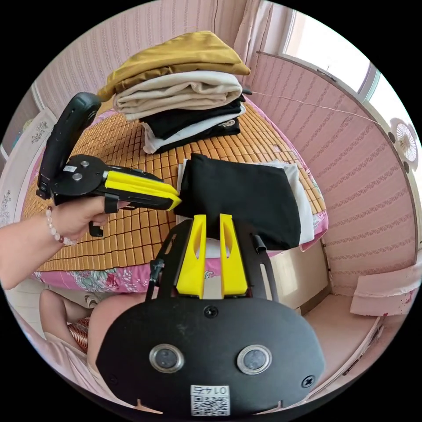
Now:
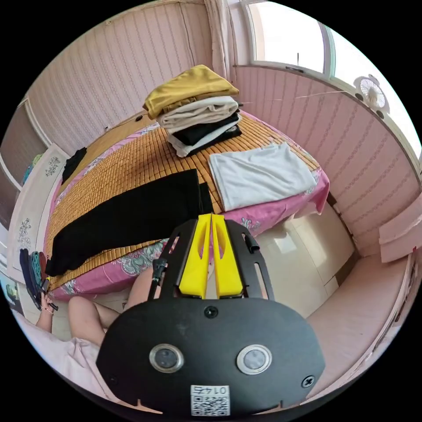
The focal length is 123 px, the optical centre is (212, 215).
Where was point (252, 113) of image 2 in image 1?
[262, 107]
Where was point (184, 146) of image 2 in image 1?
[153, 138]
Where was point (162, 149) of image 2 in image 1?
[133, 134]
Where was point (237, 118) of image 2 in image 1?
[238, 110]
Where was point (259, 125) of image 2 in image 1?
[266, 125]
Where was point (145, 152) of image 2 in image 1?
[116, 134]
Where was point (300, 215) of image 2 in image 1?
hidden
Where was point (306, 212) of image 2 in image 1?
hidden
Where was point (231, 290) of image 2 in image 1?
on the gripper
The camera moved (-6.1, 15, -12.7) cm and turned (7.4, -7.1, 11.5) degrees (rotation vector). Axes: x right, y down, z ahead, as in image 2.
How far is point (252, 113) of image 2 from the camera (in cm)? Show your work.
Same point in image 1: (262, 107)
Lens distortion: too large to triangulate
Estimated depth ≈ 136.5 cm
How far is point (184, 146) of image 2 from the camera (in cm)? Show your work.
Same point in image 1: (153, 138)
Lens distortion: too large to triangulate
Estimated depth ≈ 50.7 cm
